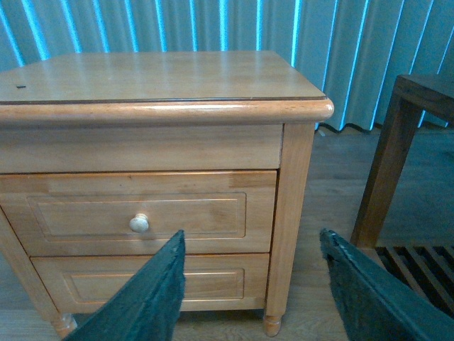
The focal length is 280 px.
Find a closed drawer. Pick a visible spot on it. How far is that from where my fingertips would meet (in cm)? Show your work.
Where the fingertips would meet: pixel (249, 237), depth ≈ 10.0 cm
Closed drawer: pixel (138, 214), depth ≈ 39.1 cm
Ahead = object depth - fingertip depth = 39.1 - 10.0 = 29.1 cm
Right of the fingertips ≈ -13.1 cm
Down from the fingertips ≈ 3.3 cm
Straight-line distance = √(ahead² + right² + down²) = √(29.1² + (-13.1)² + 3.3²) = 32.1 cm
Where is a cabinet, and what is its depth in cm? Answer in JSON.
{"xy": [298, 185], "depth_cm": 37.1}
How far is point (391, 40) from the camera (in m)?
1.131
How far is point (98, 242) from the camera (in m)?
0.419
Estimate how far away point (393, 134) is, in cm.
54.8
